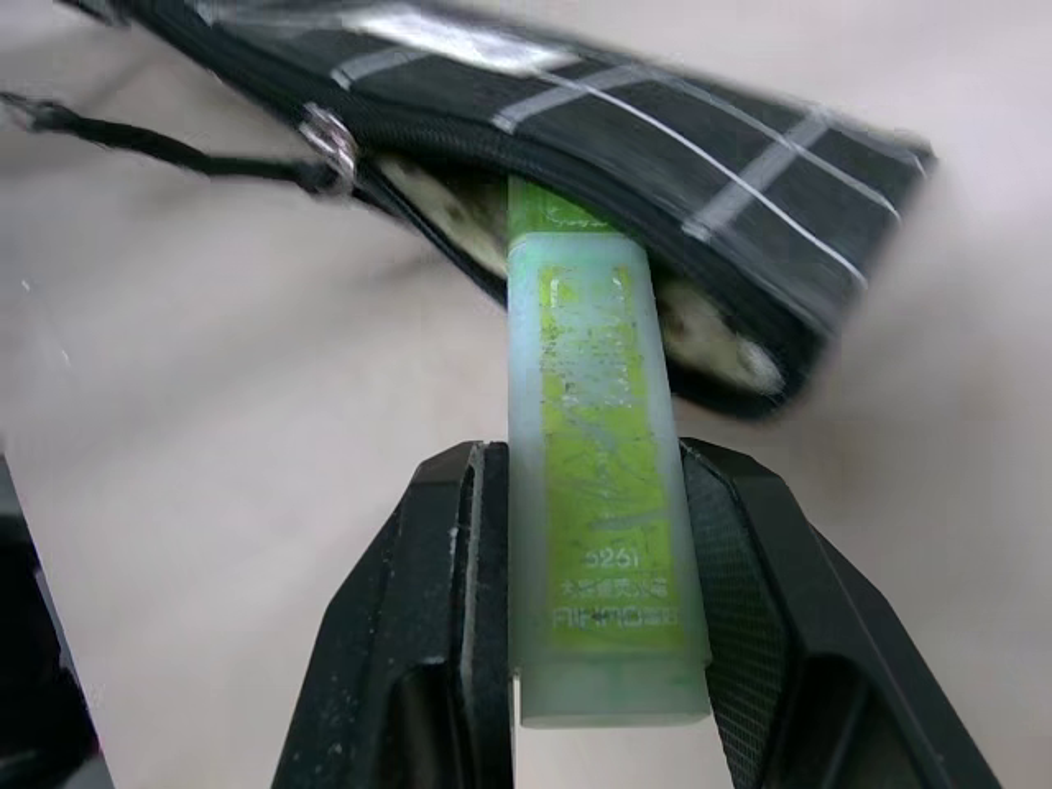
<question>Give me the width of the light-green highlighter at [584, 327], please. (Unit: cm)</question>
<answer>2.3</answer>
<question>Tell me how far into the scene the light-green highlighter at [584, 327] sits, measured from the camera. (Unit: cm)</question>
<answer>10.4</answer>
